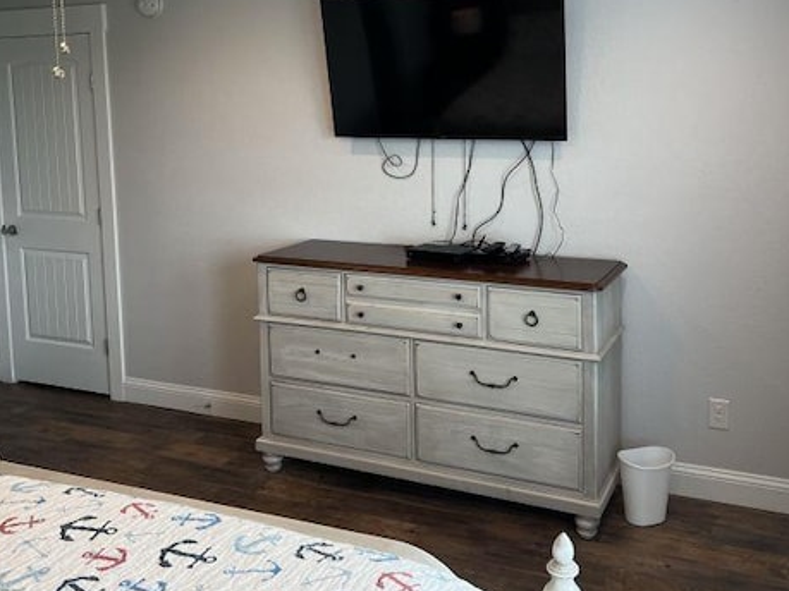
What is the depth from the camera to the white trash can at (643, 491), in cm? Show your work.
Edge pixels: (646, 445), (645, 527)
Actual size across the line of sight ≈ 30.8 cm
Size in pixels = √((646 - 645)² + (527 - 445)²) = 82 px
Focal length ≈ 850 px
Depth = focal length · actual size / size in pixels = 850 · 30.8 / 82 = 319.3 cm
